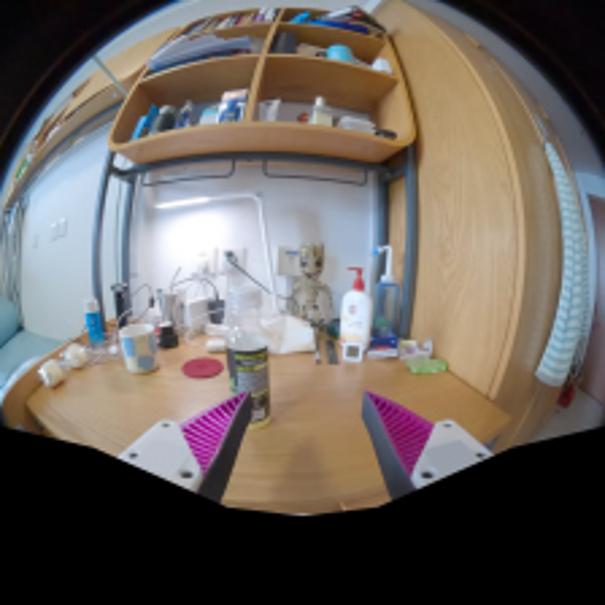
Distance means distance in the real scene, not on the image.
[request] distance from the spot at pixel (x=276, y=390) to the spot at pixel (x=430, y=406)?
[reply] ~26.5 cm
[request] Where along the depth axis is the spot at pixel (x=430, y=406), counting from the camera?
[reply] ~31.9 cm
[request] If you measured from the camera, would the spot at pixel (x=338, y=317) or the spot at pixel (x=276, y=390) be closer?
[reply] The spot at pixel (x=276, y=390)
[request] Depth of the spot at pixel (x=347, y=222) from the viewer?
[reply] ~73.7 cm
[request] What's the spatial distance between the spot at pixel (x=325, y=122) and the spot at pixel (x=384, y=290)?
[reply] ~47.3 cm
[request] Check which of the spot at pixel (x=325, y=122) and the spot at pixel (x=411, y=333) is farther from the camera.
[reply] The spot at pixel (x=411, y=333)
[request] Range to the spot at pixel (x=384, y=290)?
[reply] ~63.0 cm
